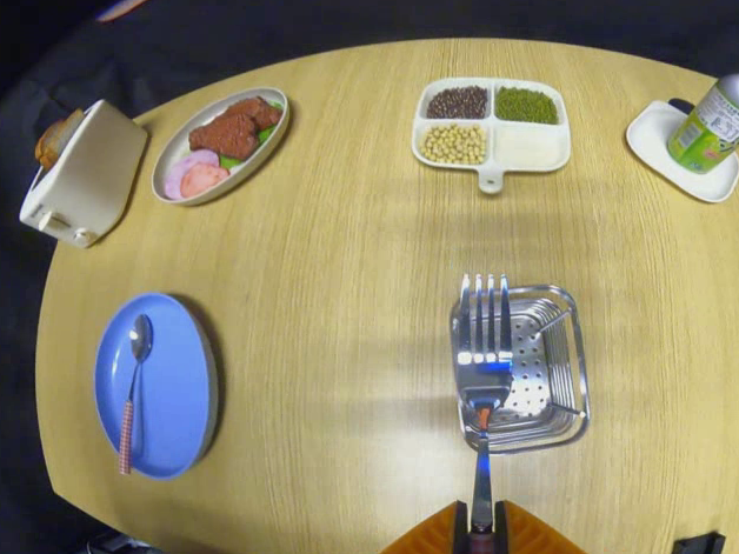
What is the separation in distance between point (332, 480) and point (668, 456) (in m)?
0.292

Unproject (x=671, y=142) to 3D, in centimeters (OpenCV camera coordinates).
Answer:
(29.0, -18.5, 29.2)

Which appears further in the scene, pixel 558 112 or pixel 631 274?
pixel 558 112

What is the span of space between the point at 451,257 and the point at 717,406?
0.282 meters

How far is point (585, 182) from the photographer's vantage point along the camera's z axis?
317 millimetres

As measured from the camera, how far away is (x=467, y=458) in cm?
26.5

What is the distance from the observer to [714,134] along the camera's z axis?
0.227 m

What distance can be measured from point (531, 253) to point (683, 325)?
153 mm

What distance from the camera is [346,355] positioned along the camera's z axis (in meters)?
0.323

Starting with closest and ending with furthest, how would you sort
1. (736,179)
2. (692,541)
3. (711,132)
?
(692,541) → (711,132) → (736,179)

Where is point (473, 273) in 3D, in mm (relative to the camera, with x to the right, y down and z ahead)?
(86, -4, 315)

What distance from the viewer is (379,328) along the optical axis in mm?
322

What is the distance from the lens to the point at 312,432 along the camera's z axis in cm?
31.0

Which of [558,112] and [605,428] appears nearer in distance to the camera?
[605,428]

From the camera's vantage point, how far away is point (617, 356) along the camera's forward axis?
0.253 m

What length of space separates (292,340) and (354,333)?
0.061m

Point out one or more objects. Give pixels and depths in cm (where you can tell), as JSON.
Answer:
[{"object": "white toaster", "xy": [84, 172]}, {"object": "green bottle", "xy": [721, 118], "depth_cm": 20.6}, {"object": "metal wire cutlery holder", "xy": [557, 372]}, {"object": "round wooden table", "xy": [353, 300], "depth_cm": 33.8}, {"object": "fork", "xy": [484, 347]}, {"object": "blue plate", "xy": [173, 394], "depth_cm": 35.8}]

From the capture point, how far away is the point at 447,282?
1.046ft
